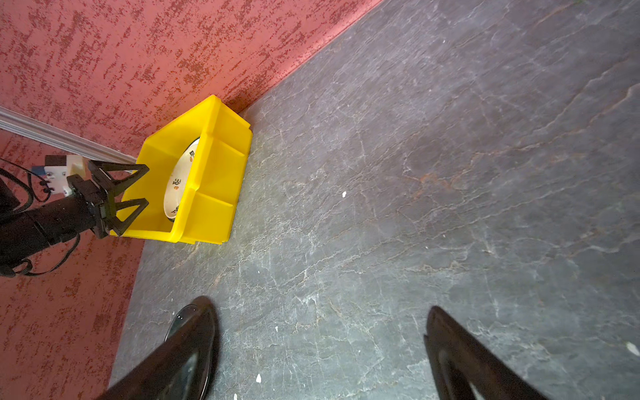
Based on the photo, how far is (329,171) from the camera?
314 millimetres

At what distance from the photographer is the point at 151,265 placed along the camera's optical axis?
0.576m

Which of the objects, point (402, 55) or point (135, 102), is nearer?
point (402, 55)

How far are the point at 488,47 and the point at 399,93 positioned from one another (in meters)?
0.093

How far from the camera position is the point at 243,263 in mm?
364

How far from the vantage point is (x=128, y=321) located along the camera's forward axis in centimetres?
55.4

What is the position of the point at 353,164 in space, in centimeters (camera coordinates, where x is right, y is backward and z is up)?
(4.9, -29.4, 3.7)

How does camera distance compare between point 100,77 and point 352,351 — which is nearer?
point 352,351

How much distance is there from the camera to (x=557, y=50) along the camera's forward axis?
19.9 cm

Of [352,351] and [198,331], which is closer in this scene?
[198,331]

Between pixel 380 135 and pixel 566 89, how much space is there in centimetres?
16.0

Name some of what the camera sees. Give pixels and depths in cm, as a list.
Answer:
- yellow plastic bin (214, 180): 38.2 cm

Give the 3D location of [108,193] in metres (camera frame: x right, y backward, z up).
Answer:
(-0.328, -0.355, 0.001)

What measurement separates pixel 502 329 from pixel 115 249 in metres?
0.853

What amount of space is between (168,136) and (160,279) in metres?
0.321

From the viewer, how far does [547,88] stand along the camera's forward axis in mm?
195

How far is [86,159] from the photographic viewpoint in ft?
1.358

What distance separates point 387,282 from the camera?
22.4 cm
